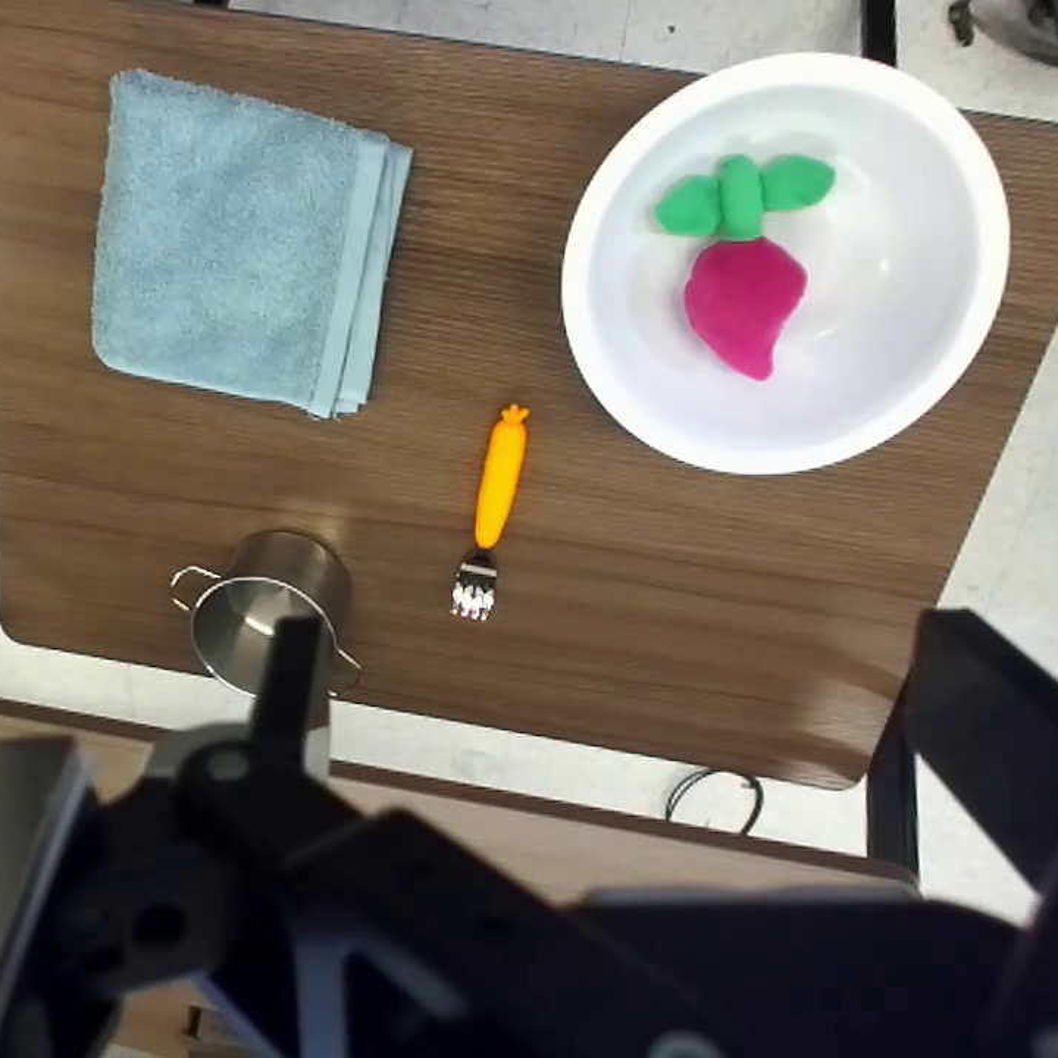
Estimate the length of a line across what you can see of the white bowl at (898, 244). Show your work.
True size ≈ 20.8 cm
Edge pixels: (563, 264), (1005, 264)
Apparent size = 1005 - 563 = 442 px
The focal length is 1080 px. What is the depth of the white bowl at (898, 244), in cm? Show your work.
Depth = focal length · true size / apparent size = 1080 · 20.8 / 442 = 50.8 cm
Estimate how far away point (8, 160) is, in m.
0.614
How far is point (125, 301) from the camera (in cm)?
62.2
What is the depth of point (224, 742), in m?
0.116
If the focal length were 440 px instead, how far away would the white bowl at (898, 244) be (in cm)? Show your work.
Depth = focal length · true size / apparent size = 440 · 20.8 / 442 = 20.7 cm
